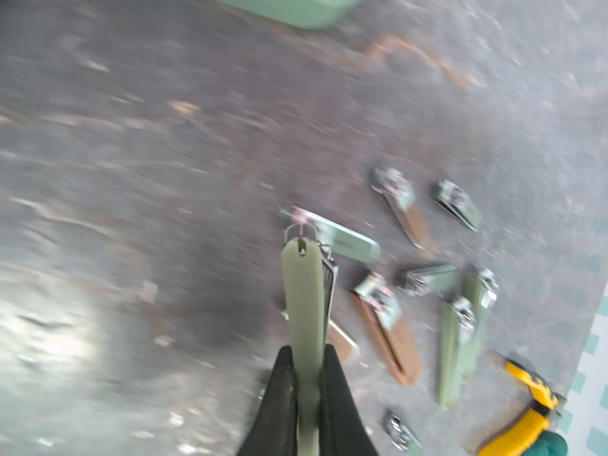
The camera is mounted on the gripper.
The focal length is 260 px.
range to the surface at (427,412): 19.8 centimeters
the surface at (199,56) depth value: 9.2 centimeters
viewer distance to the surface at (358,276): 14.0 centimeters
the surface at (453,103) z-depth: 16.1 centimeters
real distance the surface at (453,103) to the surface at (358,276): 12.1 centimeters
the surface at (484,130) depth from viewpoint: 18.0 centimeters
depth reading for the surface at (534,366): 29.1 centimeters
